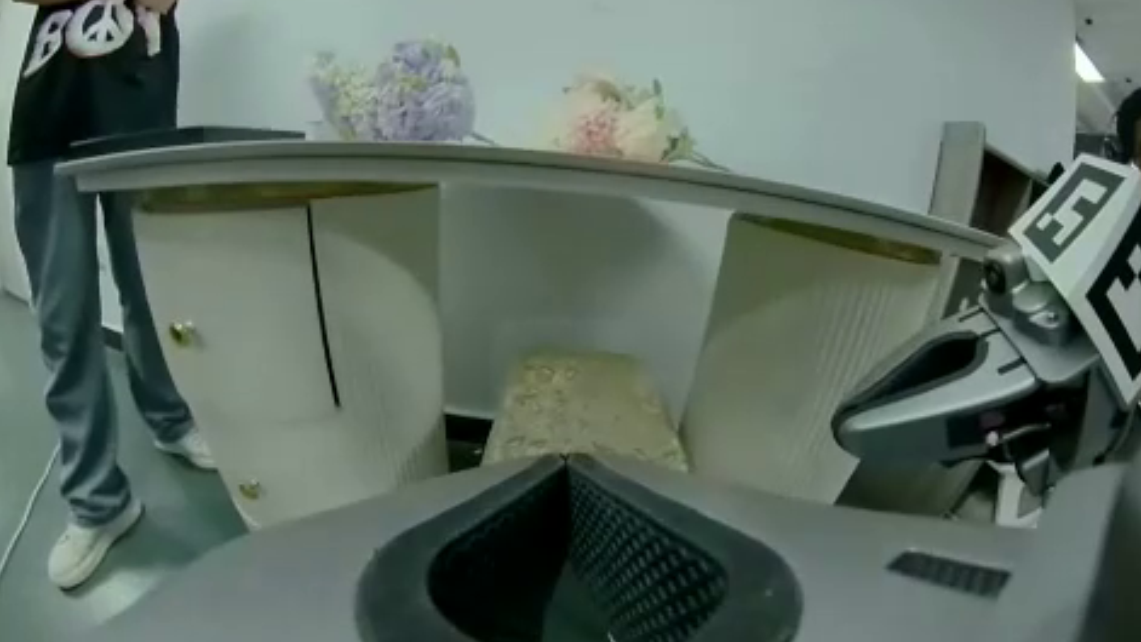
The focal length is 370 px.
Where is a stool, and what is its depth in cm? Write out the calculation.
Location: (580, 405)
Edges: (501, 407), (670, 411)
Size in the image = sqrt((670 - 501)^2 + (411 - 407)^2) = 169 px
Actual size: about 24.4 cm
Depth = focal length * actual size / size in the image = 370 * 24.4 / 169 = 53.4 cm
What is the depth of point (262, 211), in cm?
25.3
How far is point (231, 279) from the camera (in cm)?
25.8
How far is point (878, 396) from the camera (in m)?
0.159
